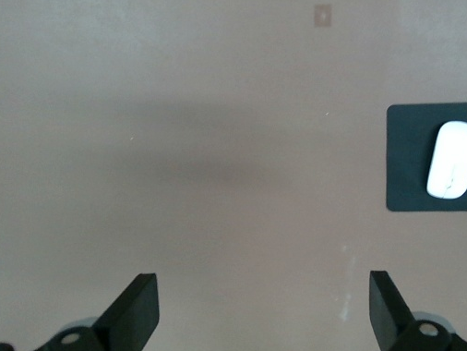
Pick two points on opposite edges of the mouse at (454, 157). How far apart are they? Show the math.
Actual span ≈ 11.2 cm
Endpoints: (445, 198), (463, 121)
Apparent span = √((463 - 445)² + (198 - 121)²) = 79 px
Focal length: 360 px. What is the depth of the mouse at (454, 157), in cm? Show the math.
Depth = focal length × actual span / apparent span = 360 × 11.2 / 79 = 51.0 cm
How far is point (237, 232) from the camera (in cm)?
57.6
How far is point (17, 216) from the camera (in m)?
0.61
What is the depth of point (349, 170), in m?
0.54
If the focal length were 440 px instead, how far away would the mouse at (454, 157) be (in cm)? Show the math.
Depth = focal length × actual span / apparent span = 440 × 11.2 / 79 = 62.4 cm
